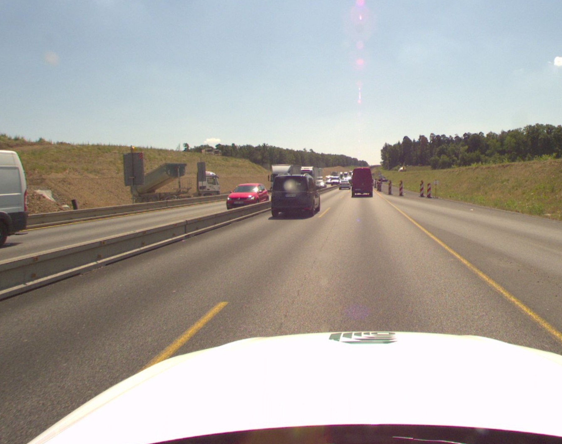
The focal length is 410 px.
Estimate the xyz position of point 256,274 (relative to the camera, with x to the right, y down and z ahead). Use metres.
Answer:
(-0.33, 0.83, 6.96)

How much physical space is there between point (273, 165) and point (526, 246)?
43.8 m

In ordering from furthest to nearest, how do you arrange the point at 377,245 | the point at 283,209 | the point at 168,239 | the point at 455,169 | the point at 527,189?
the point at 455,169, the point at 527,189, the point at 283,209, the point at 168,239, the point at 377,245

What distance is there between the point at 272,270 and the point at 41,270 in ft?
11.3

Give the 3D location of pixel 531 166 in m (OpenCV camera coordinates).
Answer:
(19.46, -4.15, 28.27)

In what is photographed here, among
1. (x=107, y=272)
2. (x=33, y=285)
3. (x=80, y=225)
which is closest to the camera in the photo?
(x=33, y=285)

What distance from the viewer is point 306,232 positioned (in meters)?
12.3

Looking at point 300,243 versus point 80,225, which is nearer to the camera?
point 300,243

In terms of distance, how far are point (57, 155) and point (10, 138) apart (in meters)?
12.1

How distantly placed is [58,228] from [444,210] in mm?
15984

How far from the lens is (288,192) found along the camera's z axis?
53.5 ft

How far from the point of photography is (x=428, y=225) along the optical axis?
42.0 ft

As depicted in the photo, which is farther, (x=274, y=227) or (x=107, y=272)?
(x=274, y=227)

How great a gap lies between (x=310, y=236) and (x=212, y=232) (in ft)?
11.2

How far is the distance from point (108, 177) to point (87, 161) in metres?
11.4

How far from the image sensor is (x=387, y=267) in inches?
272

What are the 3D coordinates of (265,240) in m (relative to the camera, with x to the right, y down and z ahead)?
(-0.29, 0.46, 10.84)

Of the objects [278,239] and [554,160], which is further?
[554,160]

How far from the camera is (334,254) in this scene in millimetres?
8428

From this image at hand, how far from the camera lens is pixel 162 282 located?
22.3 feet

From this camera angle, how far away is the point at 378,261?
24.4 ft

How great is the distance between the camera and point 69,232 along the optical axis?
15.2m

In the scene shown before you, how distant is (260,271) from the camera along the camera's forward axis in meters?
7.11
